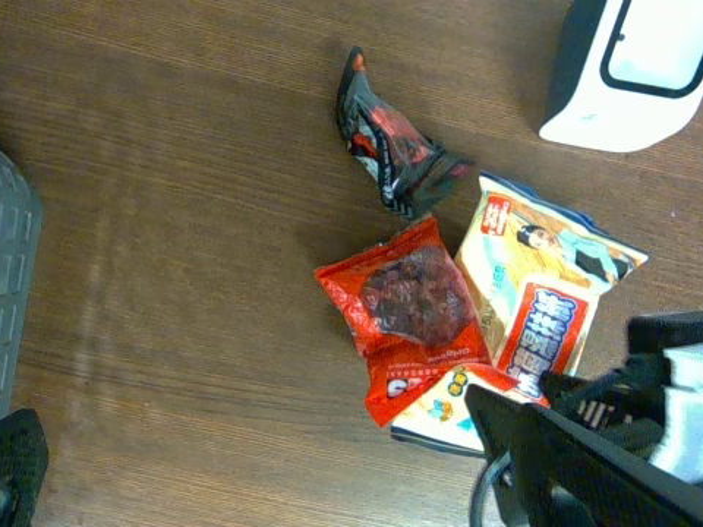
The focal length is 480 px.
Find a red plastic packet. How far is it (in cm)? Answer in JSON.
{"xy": [396, 287], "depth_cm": 35.6}
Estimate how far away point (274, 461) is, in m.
0.39
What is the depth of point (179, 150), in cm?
39.0
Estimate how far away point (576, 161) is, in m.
0.40
